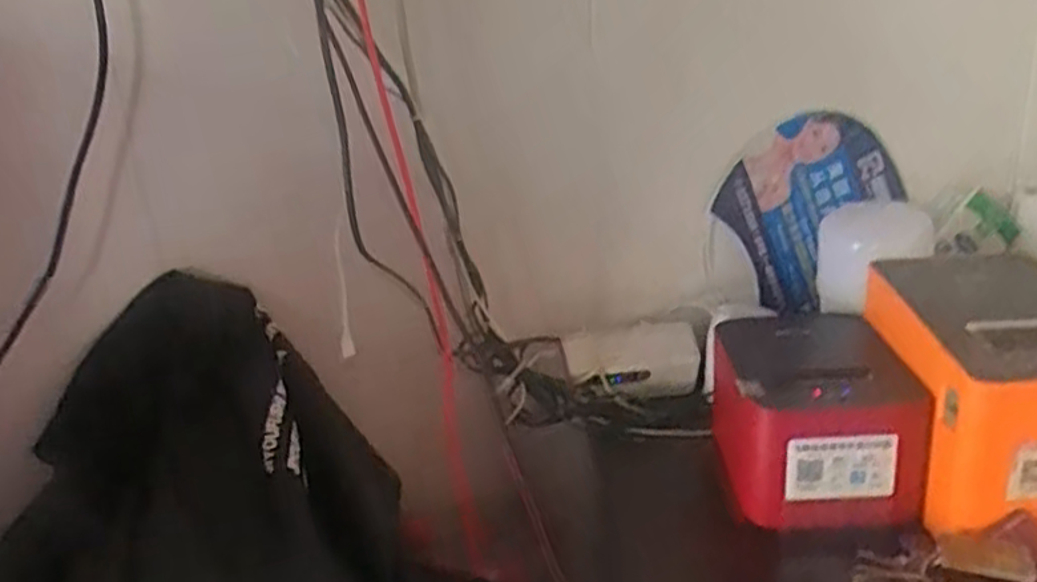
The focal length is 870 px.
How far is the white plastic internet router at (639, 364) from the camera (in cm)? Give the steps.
Edge pixels: (565, 361), (701, 359)
Actual size ≈ 13.0 cm
Size in the image = √((701 - 565)² + (361 - 359)²) = 136 px
Depth = focal length × actual size / size in the image = 870 × 13.0 / 136 = 83.2 cm
